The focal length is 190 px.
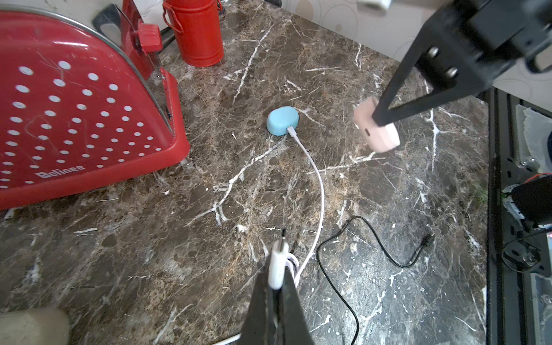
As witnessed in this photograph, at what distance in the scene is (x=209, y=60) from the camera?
1.308ft

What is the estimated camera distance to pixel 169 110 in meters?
0.294

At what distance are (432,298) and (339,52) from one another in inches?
19.24

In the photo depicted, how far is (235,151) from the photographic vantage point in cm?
32.6

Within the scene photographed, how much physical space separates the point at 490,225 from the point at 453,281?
12.8 centimetres

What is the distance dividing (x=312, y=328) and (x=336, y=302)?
1.68 inches

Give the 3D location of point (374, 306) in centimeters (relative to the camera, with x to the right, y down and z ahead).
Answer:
(13.2, 16.4, 25.2)

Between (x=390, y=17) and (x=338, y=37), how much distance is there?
133 millimetres

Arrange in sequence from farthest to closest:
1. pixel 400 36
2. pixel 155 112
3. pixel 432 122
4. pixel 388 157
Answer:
pixel 400 36 > pixel 432 122 > pixel 388 157 > pixel 155 112

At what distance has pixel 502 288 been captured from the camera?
27.6cm

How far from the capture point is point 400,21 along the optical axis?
1.592 ft

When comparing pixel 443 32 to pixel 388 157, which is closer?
pixel 443 32

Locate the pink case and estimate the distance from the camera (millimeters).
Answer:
(377,131), 212 millimeters

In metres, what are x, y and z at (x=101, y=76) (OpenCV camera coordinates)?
(-0.151, -0.079, 0.169)

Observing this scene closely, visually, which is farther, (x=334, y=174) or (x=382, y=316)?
(x=334, y=174)

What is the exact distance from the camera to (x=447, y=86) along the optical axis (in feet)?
0.522

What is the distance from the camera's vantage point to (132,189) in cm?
28.2

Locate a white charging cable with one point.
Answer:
(278, 263)

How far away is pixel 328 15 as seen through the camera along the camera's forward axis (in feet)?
1.798
